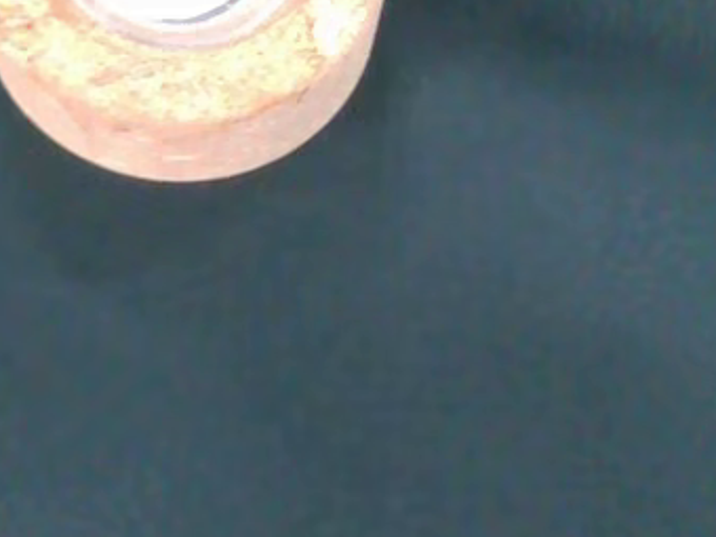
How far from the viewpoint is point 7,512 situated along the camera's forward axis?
227 mm

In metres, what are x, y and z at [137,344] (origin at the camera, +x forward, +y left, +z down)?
(0.238, 0.041, 0.014)

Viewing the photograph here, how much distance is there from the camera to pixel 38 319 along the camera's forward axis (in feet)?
0.78

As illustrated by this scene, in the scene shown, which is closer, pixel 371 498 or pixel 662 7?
pixel 371 498

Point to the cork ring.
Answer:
[177, 78]

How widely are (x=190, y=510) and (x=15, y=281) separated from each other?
0.178 feet

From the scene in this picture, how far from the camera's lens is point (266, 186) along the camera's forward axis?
0.820 ft

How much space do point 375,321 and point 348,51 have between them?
51mm

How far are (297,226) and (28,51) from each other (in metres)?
0.06

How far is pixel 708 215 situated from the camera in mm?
259

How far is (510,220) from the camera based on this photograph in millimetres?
254

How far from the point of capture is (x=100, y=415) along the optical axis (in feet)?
0.77

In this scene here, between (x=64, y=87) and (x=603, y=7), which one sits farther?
(x=603, y=7)

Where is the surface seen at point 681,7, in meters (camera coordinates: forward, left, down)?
(0.272, -0.067, -0.054)

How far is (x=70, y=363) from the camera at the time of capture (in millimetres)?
236

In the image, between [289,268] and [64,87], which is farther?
[289,268]

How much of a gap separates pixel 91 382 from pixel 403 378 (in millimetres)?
58

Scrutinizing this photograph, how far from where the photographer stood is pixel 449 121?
0.26 metres
